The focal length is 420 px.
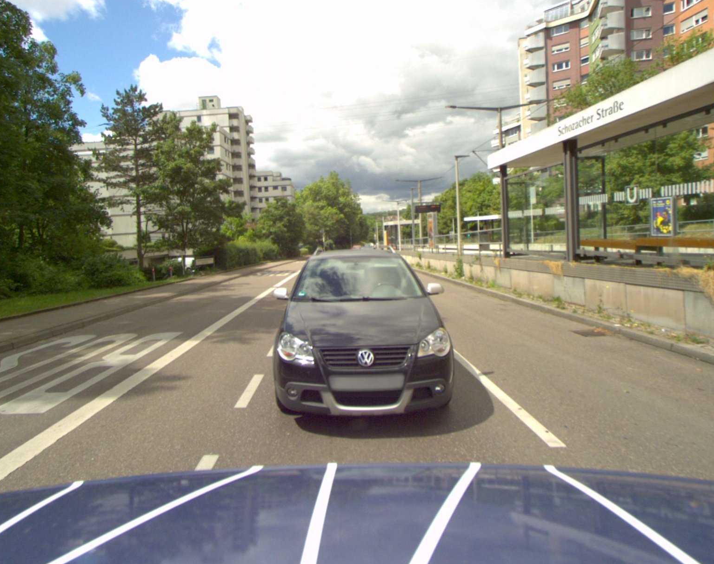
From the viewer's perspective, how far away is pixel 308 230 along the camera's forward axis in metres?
60.2

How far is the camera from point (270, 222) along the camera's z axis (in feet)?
158

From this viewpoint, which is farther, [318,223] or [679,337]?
[318,223]

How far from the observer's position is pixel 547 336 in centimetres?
751

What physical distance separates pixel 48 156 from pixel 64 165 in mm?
870

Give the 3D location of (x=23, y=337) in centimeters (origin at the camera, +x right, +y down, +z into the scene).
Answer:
(-647, 106, 789)

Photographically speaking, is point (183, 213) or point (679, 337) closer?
point (679, 337)

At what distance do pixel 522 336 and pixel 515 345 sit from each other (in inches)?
25.4

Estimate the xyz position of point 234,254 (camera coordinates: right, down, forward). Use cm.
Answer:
(-883, -200, 2949)

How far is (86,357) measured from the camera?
681cm

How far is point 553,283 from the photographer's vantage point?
9.85m

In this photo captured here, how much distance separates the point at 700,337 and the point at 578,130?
4223 mm

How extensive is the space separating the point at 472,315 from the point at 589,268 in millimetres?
2551

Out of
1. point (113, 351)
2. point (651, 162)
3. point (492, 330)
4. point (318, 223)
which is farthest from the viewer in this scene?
point (318, 223)

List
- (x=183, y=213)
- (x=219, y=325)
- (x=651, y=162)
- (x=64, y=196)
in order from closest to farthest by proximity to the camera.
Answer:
(x=219, y=325)
(x=64, y=196)
(x=183, y=213)
(x=651, y=162)

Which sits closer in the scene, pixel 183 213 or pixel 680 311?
pixel 680 311

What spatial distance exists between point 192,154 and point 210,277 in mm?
7209

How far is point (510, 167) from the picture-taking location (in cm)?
1173

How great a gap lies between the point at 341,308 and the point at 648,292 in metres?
4.93

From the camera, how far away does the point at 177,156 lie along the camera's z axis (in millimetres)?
23436

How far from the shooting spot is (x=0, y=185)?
13391 mm

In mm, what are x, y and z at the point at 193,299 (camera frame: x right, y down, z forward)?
(-5665, 585, 14299)

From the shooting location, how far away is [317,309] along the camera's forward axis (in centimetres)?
543
